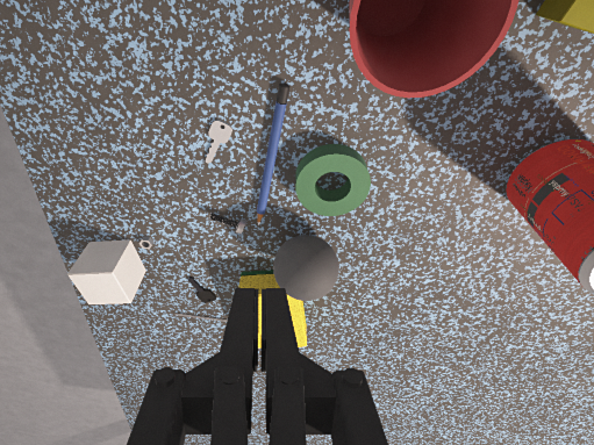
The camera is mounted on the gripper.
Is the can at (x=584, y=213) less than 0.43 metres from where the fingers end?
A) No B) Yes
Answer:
B
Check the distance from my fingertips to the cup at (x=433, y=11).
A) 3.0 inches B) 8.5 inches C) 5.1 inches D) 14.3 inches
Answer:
B
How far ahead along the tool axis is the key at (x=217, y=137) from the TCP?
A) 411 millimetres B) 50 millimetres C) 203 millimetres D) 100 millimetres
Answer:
C
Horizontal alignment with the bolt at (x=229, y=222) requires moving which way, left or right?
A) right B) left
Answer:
B
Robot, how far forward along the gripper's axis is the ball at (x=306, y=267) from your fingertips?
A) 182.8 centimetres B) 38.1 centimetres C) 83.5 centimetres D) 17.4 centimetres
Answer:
D
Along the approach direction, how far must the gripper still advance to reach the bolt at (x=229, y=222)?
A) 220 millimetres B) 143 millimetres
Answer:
A
